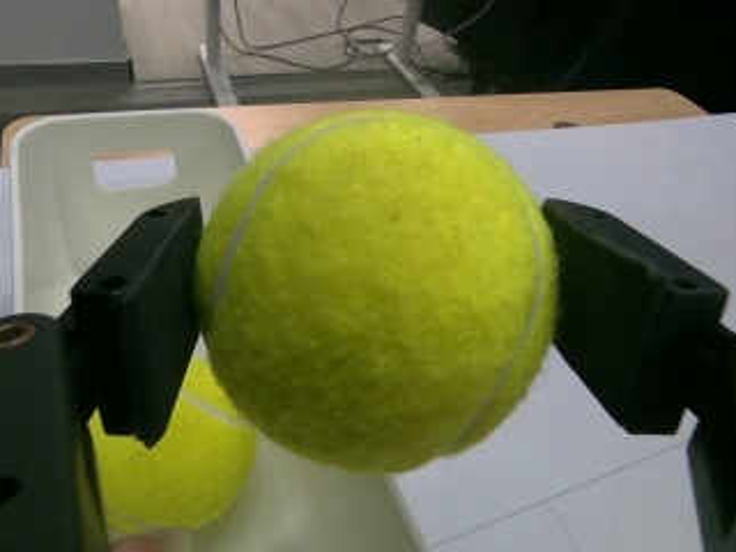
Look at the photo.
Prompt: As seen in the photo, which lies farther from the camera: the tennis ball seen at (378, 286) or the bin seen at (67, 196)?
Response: The bin.

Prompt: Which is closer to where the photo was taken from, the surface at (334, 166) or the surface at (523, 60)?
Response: The surface at (334, 166).

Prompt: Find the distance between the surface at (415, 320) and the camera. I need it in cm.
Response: 7.2 centimetres.

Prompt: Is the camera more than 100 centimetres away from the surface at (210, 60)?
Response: Yes.

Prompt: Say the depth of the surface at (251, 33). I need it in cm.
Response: 215.6 centimetres.

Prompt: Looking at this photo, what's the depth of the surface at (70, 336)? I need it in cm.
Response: 7.4 centimetres.

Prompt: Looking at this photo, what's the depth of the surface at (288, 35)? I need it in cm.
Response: 222.3 centimetres.

